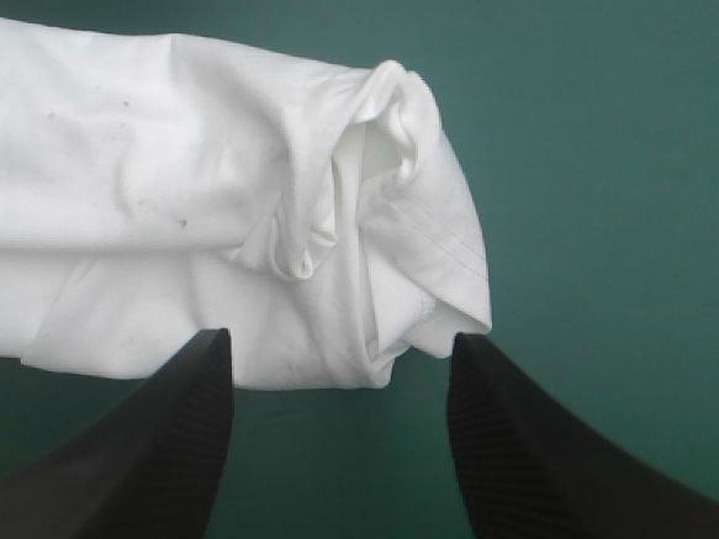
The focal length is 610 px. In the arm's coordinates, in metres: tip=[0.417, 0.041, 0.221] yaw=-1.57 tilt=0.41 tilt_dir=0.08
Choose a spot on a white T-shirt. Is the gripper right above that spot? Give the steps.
White T-shirt: pixel (348, 252)
Going straight down, the gripper lands at: (347, 303)
Offset right in the image ≈ 0.000 m
Offset up in the image ≈ 0.023 m
Image right, in the arm's axes = (cos(yaw), sin(yaw)) = (cos(-1.57), sin(-1.57)) = (0.001, -1.000)
Image up, in the arm's axes = (-sin(yaw), cos(yaw)) = (1.000, 0.001)
Move = offset right × image right + offset up × image up = 0.000 × (0.001, -1.000) + 0.023 × (1.000, 0.001) = (0.023, 0.000) m
Target = tip + move = (0.417, 0.041) + (0.023, 0.000) = (0.440, 0.041) m
Length of the move = √(0.023² + 0.000²) = 0.023 m
Lined up (within 0.02 m)? 0.023 ≥ 0.02, so no
